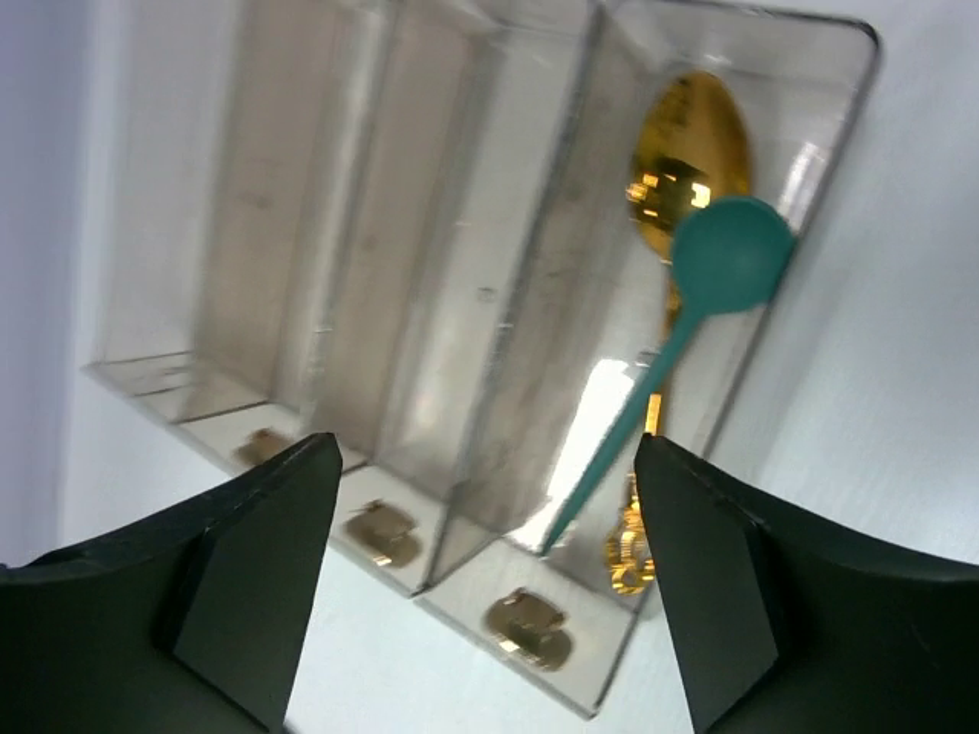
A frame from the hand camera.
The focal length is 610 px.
**Turning the camera which way, left or right, would succeed in moving the gold spoon near (692, 156) toward the centre of the frame?
[A] left [B] right**
[B] right

**Which vertical edge of the picture, right or left, is nearest to the teal spoon near (731, 245)?
[A] right [B] left**
[A] right

